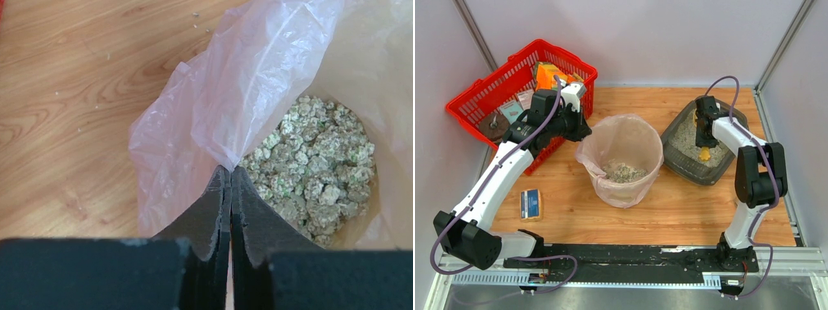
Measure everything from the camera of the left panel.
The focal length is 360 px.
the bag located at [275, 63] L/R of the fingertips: right
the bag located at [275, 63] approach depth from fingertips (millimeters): 39
